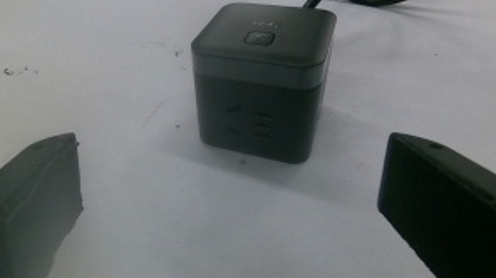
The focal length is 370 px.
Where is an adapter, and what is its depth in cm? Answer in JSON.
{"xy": [260, 47], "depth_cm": 15.7}
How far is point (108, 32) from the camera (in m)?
0.317
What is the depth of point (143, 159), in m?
0.192
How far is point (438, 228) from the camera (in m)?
0.075
